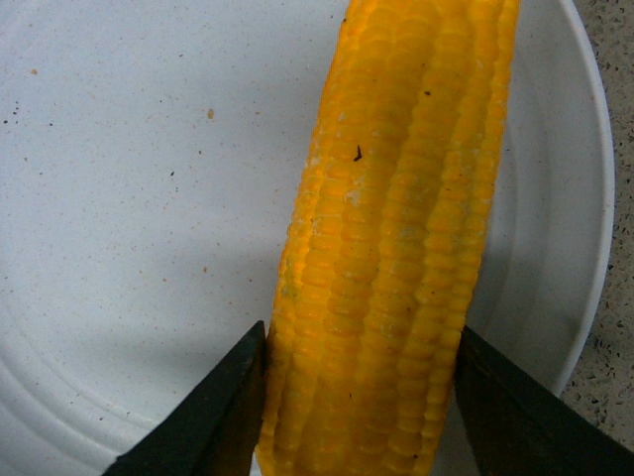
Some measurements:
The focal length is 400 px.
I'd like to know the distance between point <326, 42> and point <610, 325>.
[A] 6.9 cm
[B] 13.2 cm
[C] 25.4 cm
[B] 13.2 cm
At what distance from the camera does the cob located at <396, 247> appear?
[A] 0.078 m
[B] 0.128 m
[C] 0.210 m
[A] 0.078 m
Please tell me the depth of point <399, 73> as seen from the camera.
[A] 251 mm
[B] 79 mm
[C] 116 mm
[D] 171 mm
[B] 79 mm
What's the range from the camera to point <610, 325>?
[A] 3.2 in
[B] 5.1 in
[B] 5.1 in
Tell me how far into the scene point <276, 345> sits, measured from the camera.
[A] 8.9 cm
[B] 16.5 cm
[A] 8.9 cm
